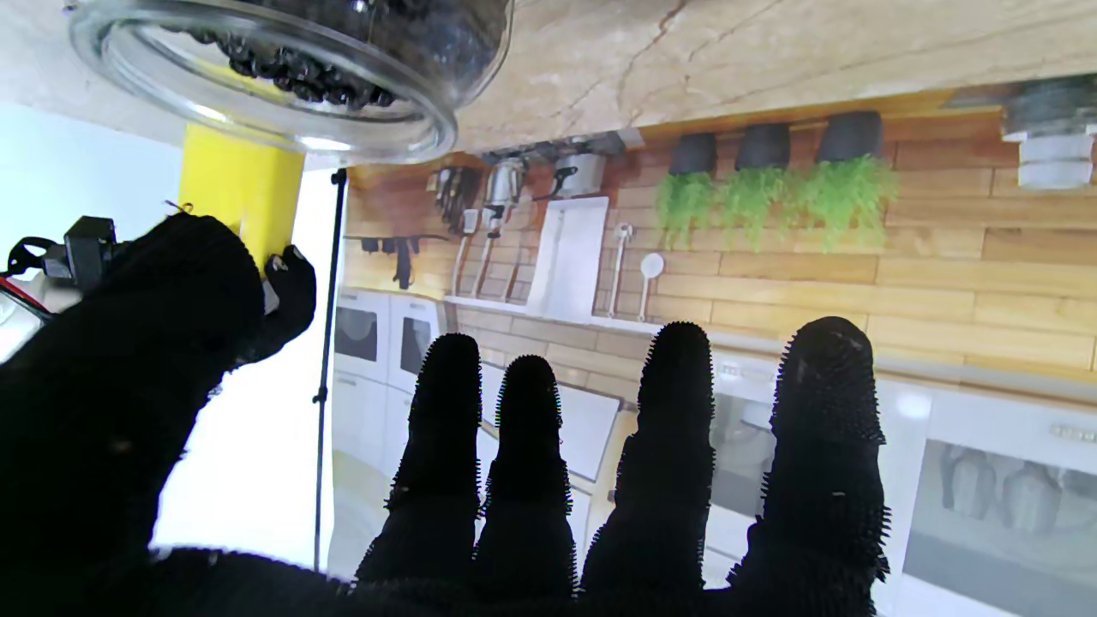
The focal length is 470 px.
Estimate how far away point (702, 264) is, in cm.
54.7
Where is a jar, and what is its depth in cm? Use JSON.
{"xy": [337, 95], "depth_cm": 16.5}
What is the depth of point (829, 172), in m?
0.475
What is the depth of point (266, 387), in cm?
119.6
